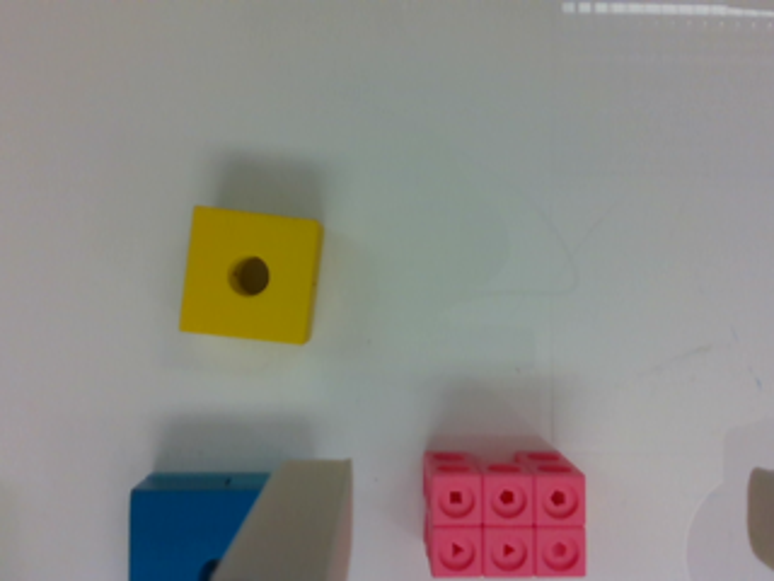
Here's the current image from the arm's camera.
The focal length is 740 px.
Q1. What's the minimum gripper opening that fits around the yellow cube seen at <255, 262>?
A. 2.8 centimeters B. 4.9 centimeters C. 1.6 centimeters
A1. B

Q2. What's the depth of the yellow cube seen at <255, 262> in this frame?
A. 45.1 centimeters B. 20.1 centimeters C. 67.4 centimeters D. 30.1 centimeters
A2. D

